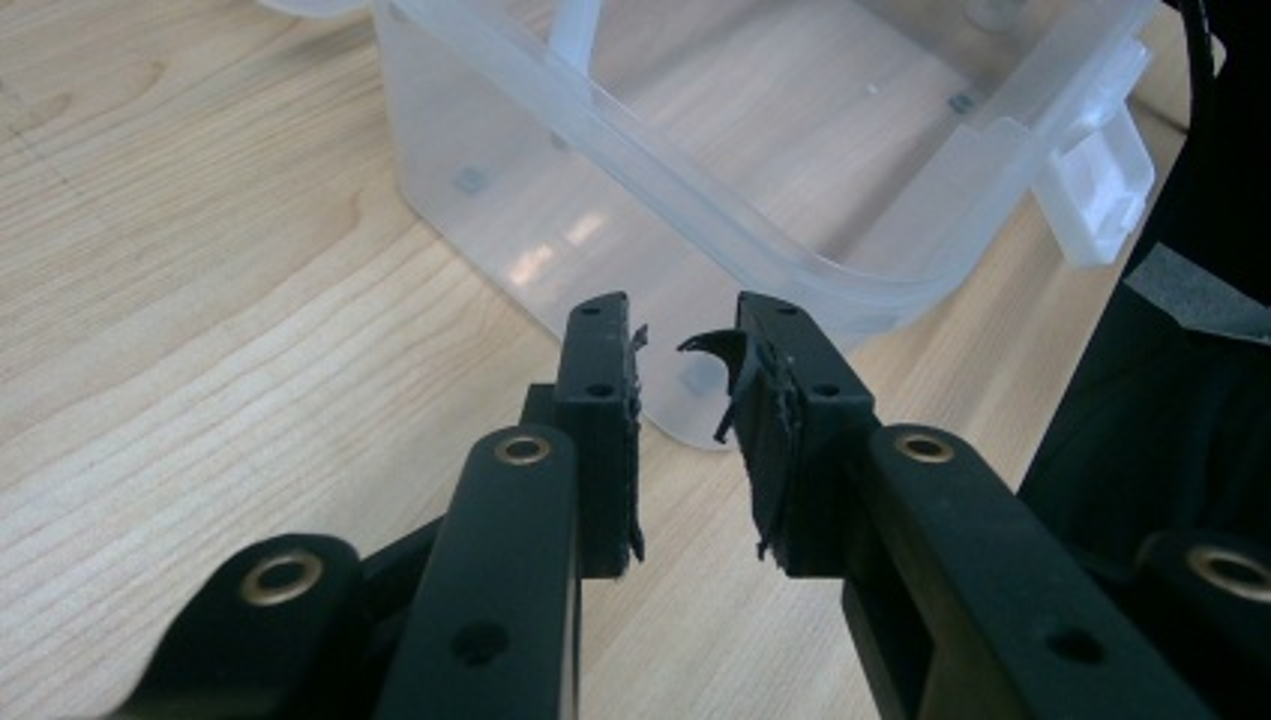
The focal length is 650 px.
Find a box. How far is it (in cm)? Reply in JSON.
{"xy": [675, 151], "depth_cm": 14.4}
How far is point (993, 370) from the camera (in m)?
0.27
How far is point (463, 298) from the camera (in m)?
0.23
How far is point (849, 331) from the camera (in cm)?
14.1
